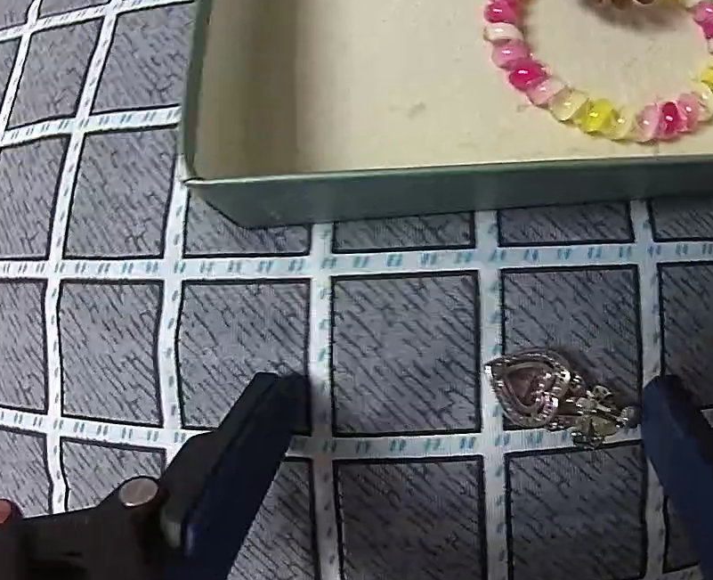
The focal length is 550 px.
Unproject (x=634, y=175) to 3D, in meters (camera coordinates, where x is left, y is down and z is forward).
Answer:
(-0.056, -0.023, 0.099)

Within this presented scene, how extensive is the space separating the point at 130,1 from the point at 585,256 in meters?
0.159

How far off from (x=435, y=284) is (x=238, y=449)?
0.194 ft

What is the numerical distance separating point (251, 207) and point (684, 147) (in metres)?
0.108

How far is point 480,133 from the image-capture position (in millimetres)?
128

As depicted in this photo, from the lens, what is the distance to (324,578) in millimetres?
120

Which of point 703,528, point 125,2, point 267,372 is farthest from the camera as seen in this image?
point 125,2

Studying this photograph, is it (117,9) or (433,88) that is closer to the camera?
(433,88)

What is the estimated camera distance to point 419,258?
127 mm

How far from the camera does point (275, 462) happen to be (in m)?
0.109

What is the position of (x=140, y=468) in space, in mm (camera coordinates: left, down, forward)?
(57, 46, 130)

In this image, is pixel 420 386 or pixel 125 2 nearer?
pixel 420 386

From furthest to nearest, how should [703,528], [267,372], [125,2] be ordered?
[125,2] > [267,372] > [703,528]

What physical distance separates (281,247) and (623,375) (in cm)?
8.7

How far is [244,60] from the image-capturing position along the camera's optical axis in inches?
5.07

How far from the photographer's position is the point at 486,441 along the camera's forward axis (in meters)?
0.120

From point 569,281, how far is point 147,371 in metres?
0.106

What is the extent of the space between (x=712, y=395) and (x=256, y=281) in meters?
0.116

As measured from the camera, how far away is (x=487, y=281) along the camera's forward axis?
0.124 meters

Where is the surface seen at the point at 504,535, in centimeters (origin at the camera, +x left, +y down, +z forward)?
(-3.2, 5.8, 11.6)

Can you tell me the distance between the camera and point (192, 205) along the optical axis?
0.448 ft

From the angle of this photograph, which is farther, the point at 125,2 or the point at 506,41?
the point at 125,2

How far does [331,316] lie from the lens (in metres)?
0.128
